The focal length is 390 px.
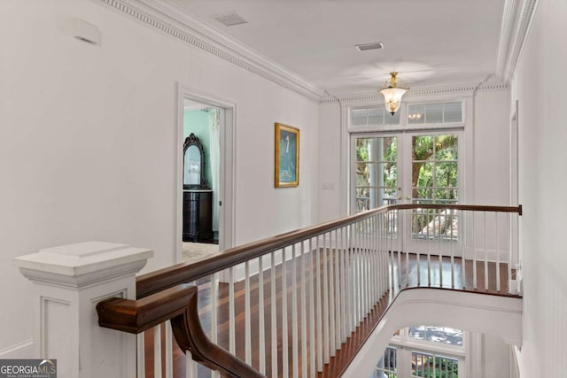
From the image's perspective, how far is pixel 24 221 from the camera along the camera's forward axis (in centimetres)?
229

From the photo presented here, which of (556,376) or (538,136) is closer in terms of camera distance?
(556,376)

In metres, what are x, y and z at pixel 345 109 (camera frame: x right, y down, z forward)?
(1.01, -1.31, 6.37)

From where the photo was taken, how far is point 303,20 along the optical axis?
351cm

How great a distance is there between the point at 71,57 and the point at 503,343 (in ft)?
19.3

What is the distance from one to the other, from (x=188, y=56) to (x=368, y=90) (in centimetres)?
337

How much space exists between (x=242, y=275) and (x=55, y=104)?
2720mm

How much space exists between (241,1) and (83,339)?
295cm

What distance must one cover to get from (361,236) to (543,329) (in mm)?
1362

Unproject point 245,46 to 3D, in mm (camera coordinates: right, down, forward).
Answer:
(-403, -1526, 4148)

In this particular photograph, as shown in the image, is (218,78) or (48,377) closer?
(48,377)

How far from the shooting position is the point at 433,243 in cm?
591

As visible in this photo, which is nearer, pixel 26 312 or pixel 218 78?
pixel 26 312

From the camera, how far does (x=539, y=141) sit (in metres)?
2.62

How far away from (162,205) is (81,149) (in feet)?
2.82

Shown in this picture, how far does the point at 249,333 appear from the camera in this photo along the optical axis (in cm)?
158

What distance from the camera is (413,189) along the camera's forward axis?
19.6ft

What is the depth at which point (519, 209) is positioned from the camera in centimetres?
391

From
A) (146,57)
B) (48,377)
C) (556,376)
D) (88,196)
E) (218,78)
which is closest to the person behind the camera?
(48,377)

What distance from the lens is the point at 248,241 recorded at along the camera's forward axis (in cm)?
454

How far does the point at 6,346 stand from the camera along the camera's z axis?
224cm

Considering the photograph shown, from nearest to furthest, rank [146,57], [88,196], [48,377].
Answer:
[48,377] → [88,196] → [146,57]

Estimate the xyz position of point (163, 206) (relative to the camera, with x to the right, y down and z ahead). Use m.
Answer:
(-1.02, 0.15, 3.30)
